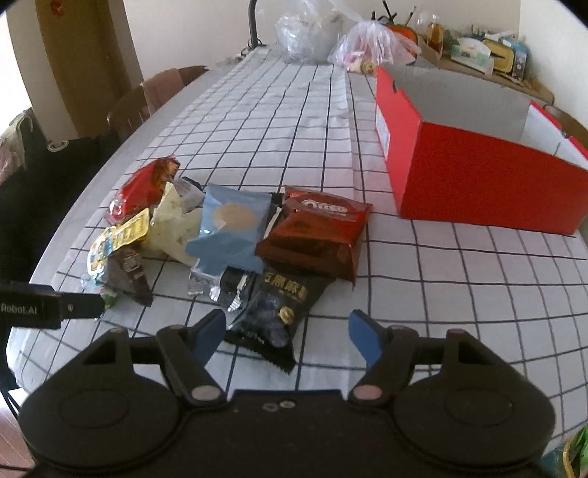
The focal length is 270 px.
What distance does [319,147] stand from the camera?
1.147 ft

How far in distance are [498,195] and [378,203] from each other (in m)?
0.129

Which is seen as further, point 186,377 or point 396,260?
point 396,260

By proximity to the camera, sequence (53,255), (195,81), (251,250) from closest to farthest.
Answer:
1. (251,250)
2. (53,255)
3. (195,81)

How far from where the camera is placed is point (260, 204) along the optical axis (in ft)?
0.771

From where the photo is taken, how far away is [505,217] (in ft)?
0.731

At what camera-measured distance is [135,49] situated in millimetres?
905

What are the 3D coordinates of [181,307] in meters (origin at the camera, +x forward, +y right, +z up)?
(0.213, -0.089, -0.048)

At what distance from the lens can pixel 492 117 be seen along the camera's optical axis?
308mm

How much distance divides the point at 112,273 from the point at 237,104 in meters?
0.433

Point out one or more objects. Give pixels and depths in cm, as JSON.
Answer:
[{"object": "pale yellow pack", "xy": [173, 224], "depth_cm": 21.7}, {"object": "brown cookie pack", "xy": [316, 235], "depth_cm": 19.9}, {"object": "open red box", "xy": [478, 184], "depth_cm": 20.0}, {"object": "worktop", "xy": [441, 294], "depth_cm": 19.8}, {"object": "black snack bag", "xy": [279, 313], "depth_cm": 17.2}, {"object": "light blue pack", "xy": [230, 228], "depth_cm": 20.2}]

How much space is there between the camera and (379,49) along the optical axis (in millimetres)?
517

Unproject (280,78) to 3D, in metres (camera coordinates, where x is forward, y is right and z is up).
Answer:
(0.592, -0.020, 0.430)

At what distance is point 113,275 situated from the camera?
0.194 metres

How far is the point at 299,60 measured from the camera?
68.3cm

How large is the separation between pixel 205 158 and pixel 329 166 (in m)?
0.173

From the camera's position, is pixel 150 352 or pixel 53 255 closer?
pixel 150 352

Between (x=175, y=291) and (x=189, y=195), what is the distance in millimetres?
113
